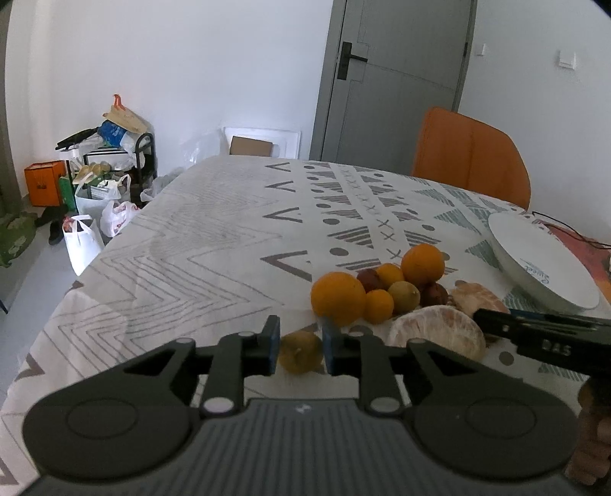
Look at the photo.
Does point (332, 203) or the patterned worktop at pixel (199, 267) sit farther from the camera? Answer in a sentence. My answer is point (332, 203).
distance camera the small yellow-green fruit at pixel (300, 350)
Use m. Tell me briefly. 0.14 meters from the camera.
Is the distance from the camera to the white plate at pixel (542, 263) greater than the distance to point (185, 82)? No.
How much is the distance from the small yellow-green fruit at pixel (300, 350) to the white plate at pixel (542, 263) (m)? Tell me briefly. Roughly 0.40 meters.
